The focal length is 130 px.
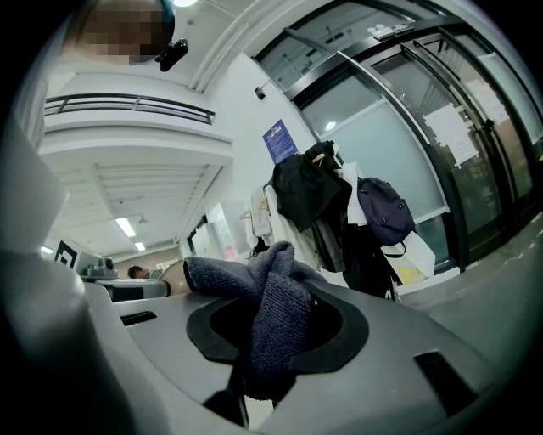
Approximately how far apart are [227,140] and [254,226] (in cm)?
147.4

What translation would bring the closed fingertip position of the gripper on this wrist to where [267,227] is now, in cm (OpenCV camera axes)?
(-7.7, 3.0, 95.6)

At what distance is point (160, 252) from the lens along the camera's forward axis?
4203mm

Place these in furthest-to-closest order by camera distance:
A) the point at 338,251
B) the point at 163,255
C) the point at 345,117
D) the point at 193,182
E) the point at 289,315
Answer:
the point at 163,255, the point at 193,182, the point at 345,117, the point at 338,251, the point at 289,315

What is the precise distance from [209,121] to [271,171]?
189.4 centimetres

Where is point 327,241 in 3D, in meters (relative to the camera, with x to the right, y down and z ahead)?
(0.295, 0.143, 0.720)

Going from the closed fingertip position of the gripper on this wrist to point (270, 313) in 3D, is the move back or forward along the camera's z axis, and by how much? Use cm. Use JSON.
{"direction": "back", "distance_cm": 2.6}

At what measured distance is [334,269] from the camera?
2.387 feet

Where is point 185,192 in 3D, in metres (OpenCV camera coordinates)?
(-2.084, -0.563, 2.508)

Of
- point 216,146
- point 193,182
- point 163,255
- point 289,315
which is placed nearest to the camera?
point 289,315

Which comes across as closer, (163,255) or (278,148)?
(278,148)

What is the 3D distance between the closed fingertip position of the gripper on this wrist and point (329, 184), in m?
0.628

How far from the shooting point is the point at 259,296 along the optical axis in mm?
87

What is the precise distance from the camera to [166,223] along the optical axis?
10.933ft

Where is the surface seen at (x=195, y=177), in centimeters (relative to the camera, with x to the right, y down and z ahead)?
(-161.9, -77.6, 222.1)

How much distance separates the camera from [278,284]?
88 mm

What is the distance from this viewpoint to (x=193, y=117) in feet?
5.503

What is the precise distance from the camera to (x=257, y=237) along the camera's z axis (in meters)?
1.260

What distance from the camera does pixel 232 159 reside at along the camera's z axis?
5.795 ft

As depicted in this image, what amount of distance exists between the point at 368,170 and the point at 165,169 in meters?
2.778

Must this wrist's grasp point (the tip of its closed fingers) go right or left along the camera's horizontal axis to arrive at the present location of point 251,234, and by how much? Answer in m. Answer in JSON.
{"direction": "left", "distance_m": 0.244}

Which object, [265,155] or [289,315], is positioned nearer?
[289,315]

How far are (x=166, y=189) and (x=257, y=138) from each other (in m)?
2.109

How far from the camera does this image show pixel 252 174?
1.526 meters

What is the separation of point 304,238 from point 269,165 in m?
0.865

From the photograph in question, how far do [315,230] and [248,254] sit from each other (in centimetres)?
86.6
